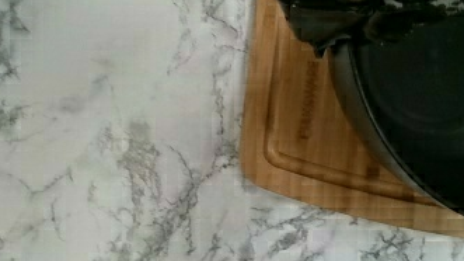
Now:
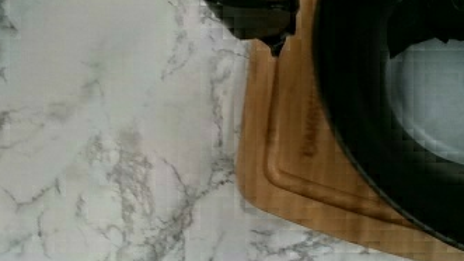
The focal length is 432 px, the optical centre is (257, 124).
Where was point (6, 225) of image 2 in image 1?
[21, 211]
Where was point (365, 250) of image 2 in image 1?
[354, 221]
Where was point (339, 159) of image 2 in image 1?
[330, 140]
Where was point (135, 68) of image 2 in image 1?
[142, 64]
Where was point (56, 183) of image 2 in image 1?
[69, 171]
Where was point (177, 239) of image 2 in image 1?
[183, 218]
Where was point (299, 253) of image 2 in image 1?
[295, 226]
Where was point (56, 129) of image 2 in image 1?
[68, 122]
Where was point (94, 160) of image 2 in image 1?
[105, 149]
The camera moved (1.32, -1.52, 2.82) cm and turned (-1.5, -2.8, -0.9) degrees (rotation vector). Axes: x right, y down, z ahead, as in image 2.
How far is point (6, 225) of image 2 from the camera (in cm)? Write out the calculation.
Same point in image 1: (21, 211)
Lens distortion: small
Corrected for the turn = (21, 211) rotated by (1.5, 2.8, 0.9) degrees = (48, 194)
Shift in x = 48 - 6 = 42 px
Pixels from centre = 48 - 257 = -209 px
Depth = (focal length * move right - pixels from centre * move ahead) / shift = (432 * 1.32 - (-209) * 2.82) / 42 = (570.24 - (-589.38)) / 42 = 1159.62 / 42 = 27.6 cm
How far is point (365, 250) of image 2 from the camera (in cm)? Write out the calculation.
Same point in image 1: (354, 221)
Lens distortion: small
Corrected for the turn = (354, 221) rotated by (1.5, 2.8, 0.9) degrees = (374, 212)
Shift in y = 212 - 250 = -38 px
Pixels from centre = 212 - 124 = 88 px
Depth = (focal length * move down - pixels from centre * move ahead) / shift = (432 * (-1.52) - 88 * 2.82) / (-38) = (-656.64 - 248.16) / (-38) = -904.8 / (-38) = 23.8 cm
